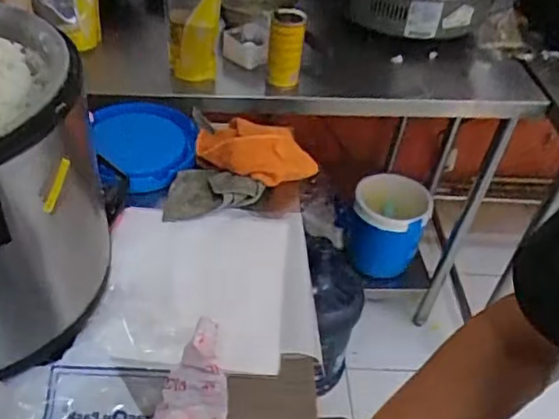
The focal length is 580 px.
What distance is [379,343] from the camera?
1.732 meters

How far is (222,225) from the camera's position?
88.9 centimetres

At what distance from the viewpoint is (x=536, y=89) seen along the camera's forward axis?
55.18 inches

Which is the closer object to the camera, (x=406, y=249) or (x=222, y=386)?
(x=222, y=386)

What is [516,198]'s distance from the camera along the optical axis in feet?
7.291

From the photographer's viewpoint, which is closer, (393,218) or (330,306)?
(330,306)

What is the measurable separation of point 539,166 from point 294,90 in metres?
1.347

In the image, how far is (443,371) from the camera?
439 mm

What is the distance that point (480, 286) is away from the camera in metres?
2.150

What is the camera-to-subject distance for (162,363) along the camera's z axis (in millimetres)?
679

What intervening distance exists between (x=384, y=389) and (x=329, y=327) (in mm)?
419

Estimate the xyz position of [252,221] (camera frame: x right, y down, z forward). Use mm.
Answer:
(-43, 19, 902)

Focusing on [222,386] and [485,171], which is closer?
[222,386]

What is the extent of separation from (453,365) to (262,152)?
0.532m

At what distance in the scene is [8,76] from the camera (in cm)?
55.9

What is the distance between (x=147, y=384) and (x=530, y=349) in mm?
422

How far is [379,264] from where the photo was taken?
1.739 meters

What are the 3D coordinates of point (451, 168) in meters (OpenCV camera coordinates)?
(0.650, -0.155, 2.258)

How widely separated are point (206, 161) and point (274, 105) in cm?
31.7

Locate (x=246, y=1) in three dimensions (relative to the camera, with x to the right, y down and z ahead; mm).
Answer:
(-79, -479, 1351)

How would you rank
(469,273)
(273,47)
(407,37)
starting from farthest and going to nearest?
(469,273), (407,37), (273,47)

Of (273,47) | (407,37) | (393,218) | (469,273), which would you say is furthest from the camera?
(469,273)

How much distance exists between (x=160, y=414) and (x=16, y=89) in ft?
1.210
